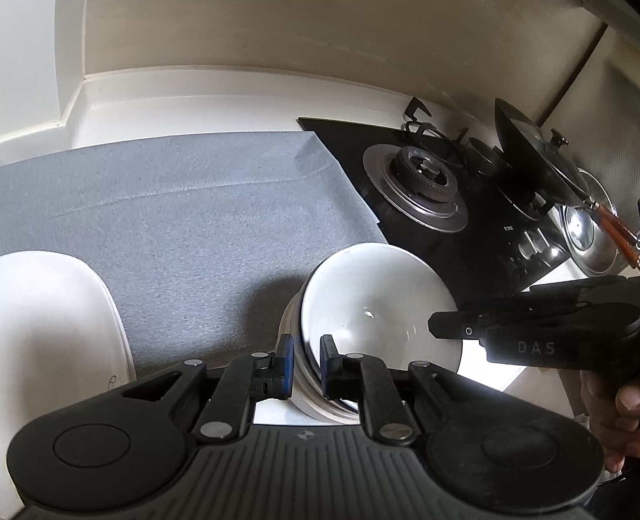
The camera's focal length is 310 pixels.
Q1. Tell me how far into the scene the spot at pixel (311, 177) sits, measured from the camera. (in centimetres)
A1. ~39.5 centimeters

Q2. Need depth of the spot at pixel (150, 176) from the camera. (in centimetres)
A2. ~30.5 centimeters

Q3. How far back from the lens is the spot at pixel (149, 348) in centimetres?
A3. ~21.1 centimeters

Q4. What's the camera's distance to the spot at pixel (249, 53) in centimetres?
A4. ~43.1 centimeters

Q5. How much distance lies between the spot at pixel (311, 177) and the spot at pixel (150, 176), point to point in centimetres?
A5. ~20.5 centimeters

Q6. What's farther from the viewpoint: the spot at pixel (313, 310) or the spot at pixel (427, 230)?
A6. The spot at pixel (427, 230)

